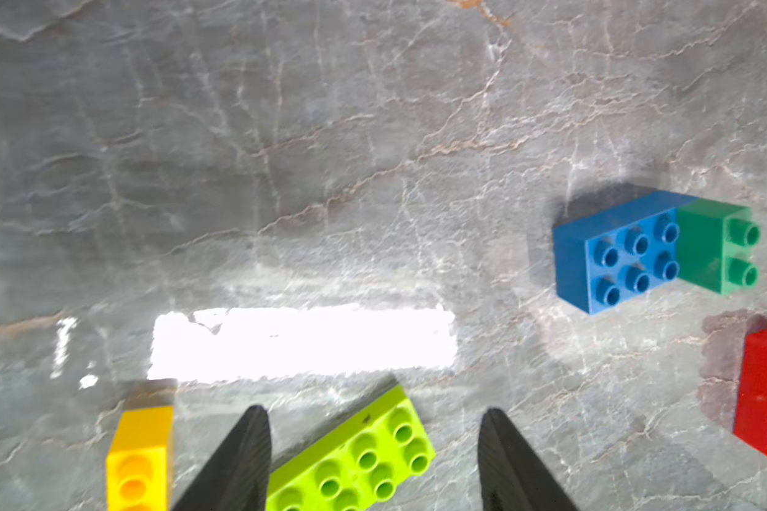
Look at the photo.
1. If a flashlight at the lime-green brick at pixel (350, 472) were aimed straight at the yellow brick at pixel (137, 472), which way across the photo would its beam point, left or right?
left
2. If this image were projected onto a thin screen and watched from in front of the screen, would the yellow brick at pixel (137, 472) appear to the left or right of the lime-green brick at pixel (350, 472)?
left
